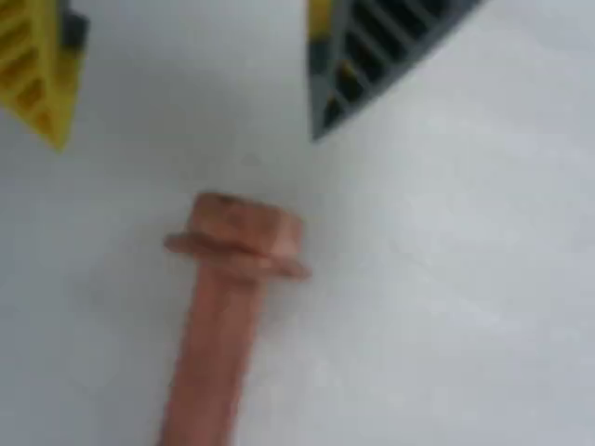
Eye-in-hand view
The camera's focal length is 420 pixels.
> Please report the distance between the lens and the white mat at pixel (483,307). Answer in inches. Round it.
~6 in
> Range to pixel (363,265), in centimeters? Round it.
~15 cm
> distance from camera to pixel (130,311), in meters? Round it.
~0.15 m
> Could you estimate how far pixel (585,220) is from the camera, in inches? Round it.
~6 in
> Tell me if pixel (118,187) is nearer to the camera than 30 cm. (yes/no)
yes
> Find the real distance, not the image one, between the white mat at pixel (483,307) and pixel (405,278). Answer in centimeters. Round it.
~3 cm
